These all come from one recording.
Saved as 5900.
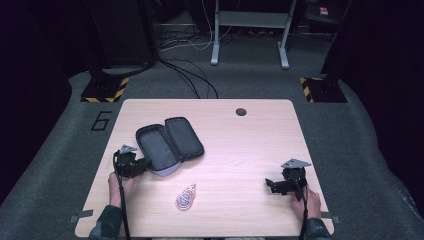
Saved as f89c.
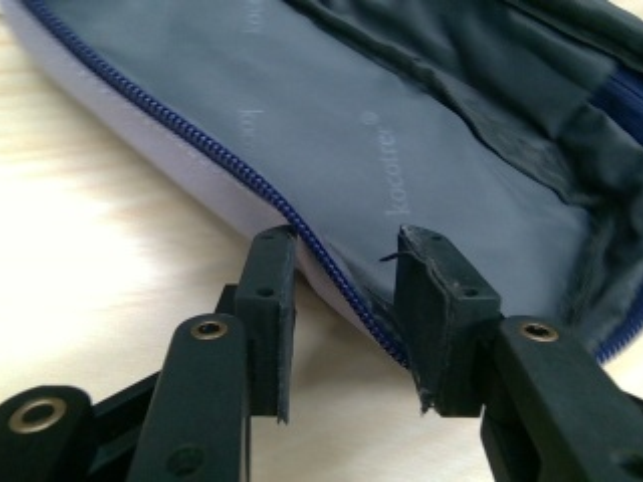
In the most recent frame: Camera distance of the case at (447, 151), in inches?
It's 6.8 inches away.
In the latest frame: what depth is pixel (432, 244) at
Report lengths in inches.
Somewhere near 3.8 inches.
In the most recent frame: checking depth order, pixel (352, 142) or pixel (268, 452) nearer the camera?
I'd say pixel (268, 452).
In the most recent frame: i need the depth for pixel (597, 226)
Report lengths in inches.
Roughly 6.8 inches from the viewpoint.
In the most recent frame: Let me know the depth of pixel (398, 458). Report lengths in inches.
4.6 inches, roughly.
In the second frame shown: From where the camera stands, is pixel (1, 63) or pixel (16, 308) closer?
Closer: pixel (16, 308)
